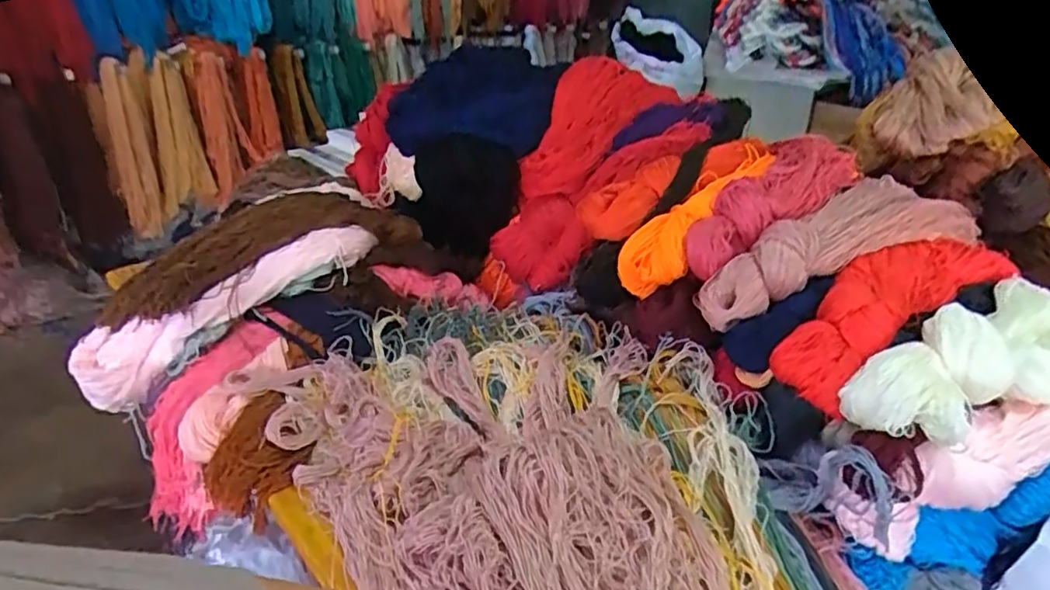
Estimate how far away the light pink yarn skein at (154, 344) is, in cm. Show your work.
Edge pixels: (89, 403), (359, 226)
True size ≈ 39.1 cm
Size in the image = √((359 - 89)² + (403 - 226)²) = 323 px
Focal length ≈ 620 px
Depth = focal length · true size / size in the image = 620 · 39.1 / 323 = 75.1 cm
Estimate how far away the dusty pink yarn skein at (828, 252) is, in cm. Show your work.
Edge pixels: (694, 301), (965, 207)
True size ≈ 30.6 cm
Size in the image = √((965 - 694)² + (301 - 207)²) = 287 px
Depth = focal length · true size / size in the image = 620 · 30.6 / 287 = 66.1 cm
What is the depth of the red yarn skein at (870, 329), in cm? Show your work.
Edge pixels: (803, 399), (991, 249)
True size ≈ 23.4 cm
Size in the image = √((991 - 803)² + (399 - 249)²) = 241 px
Depth = focal length · true size / size in the image = 620 · 23.4 / 241 = 60.2 cm
